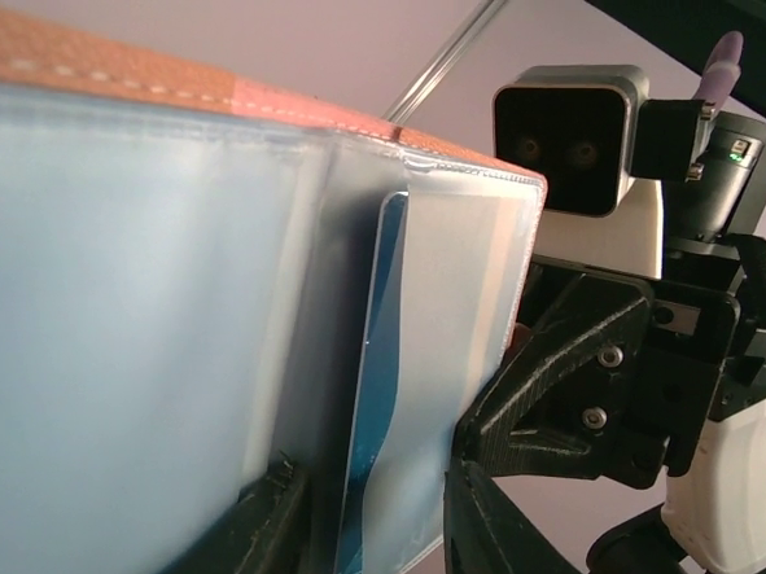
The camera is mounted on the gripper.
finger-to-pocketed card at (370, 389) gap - 2.5 cm
